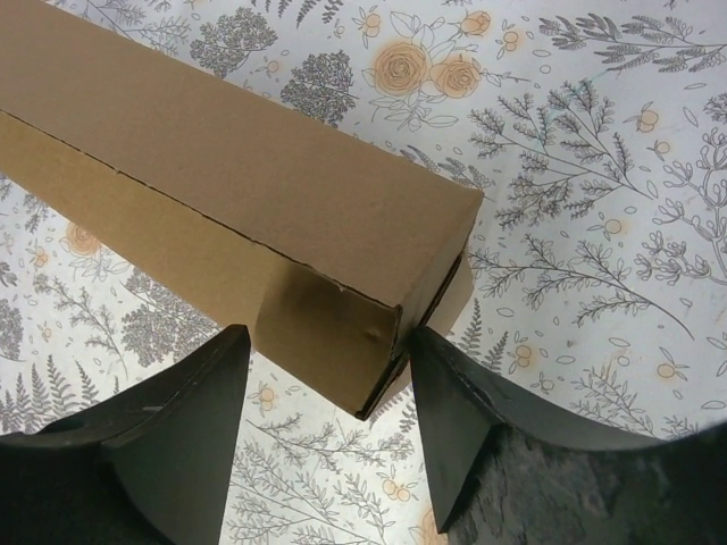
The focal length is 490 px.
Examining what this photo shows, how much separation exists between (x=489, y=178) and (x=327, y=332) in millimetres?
216

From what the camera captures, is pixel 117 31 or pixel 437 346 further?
pixel 117 31

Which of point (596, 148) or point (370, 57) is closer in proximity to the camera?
point (596, 148)

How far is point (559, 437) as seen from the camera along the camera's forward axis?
0.225 feet

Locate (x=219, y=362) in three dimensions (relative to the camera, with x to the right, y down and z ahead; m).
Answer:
(-0.033, 0.021, 0.111)

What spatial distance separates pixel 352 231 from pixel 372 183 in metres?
0.02

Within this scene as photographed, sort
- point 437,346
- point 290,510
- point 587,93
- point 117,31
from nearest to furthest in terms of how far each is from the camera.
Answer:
point 437,346, point 587,93, point 290,510, point 117,31

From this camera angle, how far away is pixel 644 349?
0.985ft

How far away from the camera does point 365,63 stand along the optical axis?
35.6cm

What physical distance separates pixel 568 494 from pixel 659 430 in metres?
0.29

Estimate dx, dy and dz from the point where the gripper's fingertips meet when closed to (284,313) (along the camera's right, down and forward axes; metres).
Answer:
(-0.015, -0.007, 0.009)

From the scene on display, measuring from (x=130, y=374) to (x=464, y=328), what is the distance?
0.26 meters

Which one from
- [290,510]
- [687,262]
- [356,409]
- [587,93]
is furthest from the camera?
[290,510]

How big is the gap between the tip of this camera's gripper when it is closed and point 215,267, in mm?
48

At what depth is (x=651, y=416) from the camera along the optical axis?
296 mm

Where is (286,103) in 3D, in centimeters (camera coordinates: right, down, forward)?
(-5.8, -12.7, 36.8)

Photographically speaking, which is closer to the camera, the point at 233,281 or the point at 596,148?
the point at 233,281

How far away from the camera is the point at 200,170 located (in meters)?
0.14

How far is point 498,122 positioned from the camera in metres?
0.33

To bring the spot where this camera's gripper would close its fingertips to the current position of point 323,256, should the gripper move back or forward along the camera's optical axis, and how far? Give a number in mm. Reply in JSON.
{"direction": "back", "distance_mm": 19}

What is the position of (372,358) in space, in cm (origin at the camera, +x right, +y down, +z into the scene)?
(0.2, 2.6, 14.8)

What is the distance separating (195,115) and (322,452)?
257 mm

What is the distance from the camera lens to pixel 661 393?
0.971 ft

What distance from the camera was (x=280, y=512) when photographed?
343 millimetres

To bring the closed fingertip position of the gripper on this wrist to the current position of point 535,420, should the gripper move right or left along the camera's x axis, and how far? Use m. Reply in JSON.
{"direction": "right", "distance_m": 0.038}

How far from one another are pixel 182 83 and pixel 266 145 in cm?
4.4

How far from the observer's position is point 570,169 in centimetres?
31.8
